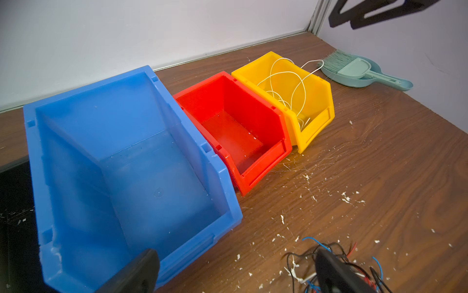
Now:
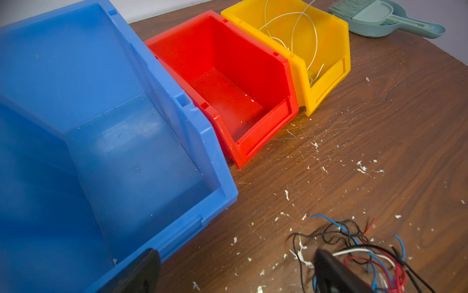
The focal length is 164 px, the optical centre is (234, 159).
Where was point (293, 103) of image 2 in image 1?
[287, 144]
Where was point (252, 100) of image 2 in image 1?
[254, 138]
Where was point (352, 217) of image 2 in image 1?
[338, 241]
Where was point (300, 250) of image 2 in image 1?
[293, 268]
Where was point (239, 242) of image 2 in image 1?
[242, 258]
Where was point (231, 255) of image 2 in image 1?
[234, 270]
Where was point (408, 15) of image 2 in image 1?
[382, 72]
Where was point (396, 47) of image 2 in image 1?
[375, 96]
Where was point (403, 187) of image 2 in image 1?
[381, 216]
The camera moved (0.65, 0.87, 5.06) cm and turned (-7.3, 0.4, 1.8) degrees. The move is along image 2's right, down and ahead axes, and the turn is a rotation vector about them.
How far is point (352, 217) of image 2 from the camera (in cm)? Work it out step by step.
Match in image 1: (338, 241)
Lens distortion: small, but non-square pixels can throw off triangulation
Depth ≈ 20.5 cm
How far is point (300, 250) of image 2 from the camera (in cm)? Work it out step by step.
Match in image 1: (293, 268)
Lens distortion: small, but non-square pixels can throw off triangulation
Depth ≈ 18.7 cm
